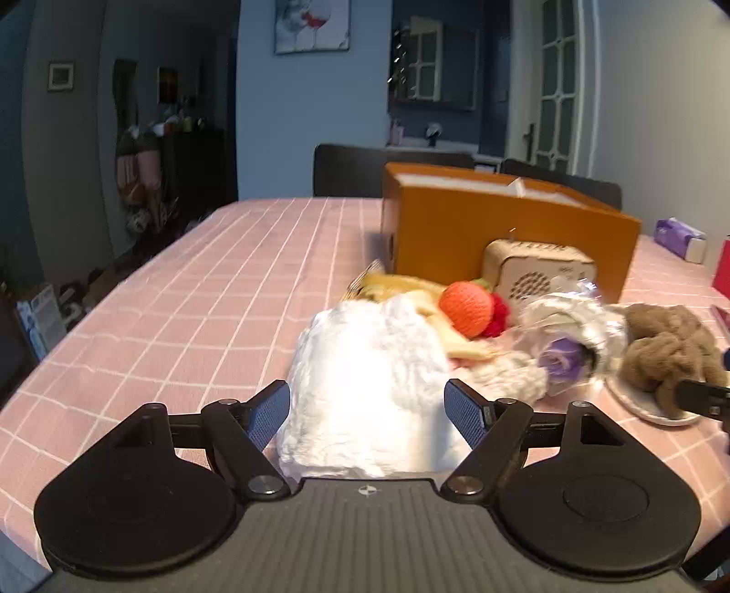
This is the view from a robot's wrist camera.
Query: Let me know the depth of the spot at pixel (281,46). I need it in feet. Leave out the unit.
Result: 4.9
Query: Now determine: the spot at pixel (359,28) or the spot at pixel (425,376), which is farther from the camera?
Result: spot at pixel (359,28)
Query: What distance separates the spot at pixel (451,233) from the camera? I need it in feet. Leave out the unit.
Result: 1.0
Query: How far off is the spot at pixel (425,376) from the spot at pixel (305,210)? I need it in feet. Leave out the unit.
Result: 1.9
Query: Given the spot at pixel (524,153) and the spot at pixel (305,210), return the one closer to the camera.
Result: spot at pixel (305,210)
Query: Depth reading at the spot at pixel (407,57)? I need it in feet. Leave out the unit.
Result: 6.6
